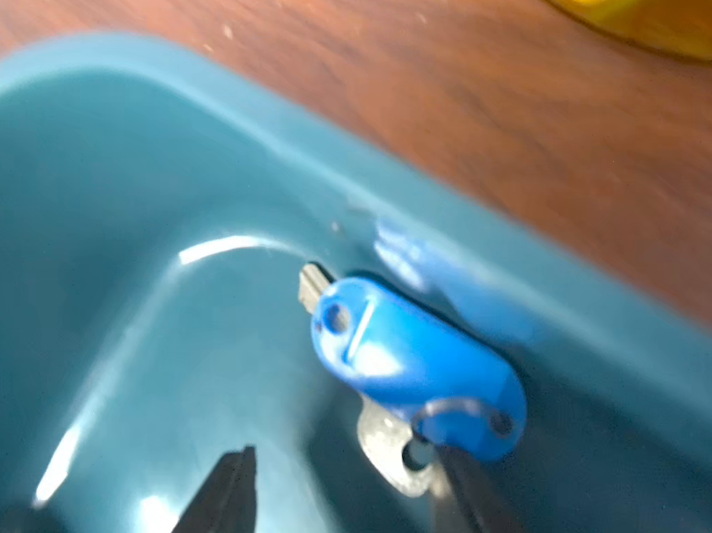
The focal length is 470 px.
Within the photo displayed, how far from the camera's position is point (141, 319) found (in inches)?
5.00

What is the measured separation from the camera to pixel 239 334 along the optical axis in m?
0.121

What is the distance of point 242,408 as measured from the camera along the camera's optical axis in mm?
118

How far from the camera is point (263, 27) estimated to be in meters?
0.135

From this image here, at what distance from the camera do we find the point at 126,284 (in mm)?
123

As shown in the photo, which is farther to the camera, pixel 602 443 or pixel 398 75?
pixel 398 75

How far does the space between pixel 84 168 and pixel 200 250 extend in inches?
1.62

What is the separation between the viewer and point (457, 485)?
0.287 feet

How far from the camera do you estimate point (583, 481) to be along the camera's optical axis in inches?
3.95

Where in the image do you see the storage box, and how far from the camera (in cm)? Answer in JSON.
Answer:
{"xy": [69, 49], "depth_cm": 6.7}

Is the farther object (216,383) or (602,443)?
(216,383)

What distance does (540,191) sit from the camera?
0.366ft

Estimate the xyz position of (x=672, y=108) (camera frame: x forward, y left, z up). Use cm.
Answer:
(10.7, -7.0, 3.4)

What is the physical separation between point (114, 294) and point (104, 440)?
1.46 inches

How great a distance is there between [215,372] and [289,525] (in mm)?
37

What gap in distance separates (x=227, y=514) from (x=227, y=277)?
0.059 metres

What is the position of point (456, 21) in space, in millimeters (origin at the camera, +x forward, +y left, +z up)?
(121, -27, 61)
